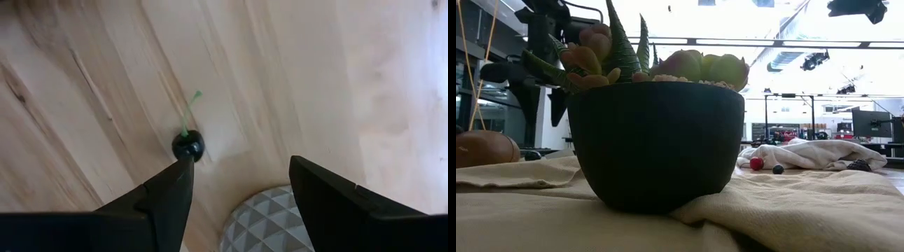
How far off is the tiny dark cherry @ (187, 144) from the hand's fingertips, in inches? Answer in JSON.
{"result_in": 2.5}
